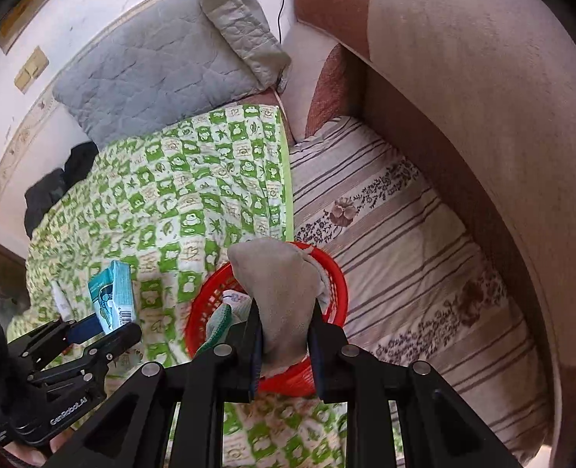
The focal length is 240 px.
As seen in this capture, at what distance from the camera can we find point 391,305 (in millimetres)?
321

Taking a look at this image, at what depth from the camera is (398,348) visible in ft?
0.937

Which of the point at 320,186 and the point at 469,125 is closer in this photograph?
the point at 469,125

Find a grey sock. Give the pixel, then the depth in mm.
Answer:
(282,285), 107 mm

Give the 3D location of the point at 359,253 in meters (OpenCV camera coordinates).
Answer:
(0.119, 0.032, 0.381)

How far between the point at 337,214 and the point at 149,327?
0.359 m

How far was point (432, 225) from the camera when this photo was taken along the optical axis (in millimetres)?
325

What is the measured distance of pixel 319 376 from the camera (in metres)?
0.066

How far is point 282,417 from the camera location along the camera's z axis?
247mm

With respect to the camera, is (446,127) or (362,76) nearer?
(446,127)

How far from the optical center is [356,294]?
14.18 inches

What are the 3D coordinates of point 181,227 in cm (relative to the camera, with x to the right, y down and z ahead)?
(-14.9, -1.0, 31.0)

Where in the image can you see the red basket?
(334,282)

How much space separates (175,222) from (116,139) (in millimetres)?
428

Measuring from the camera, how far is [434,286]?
0.947 ft

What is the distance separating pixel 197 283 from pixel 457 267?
365 millimetres

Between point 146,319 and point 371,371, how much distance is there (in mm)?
312

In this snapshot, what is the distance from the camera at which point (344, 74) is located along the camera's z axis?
1.278ft

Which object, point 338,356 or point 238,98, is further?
point 238,98
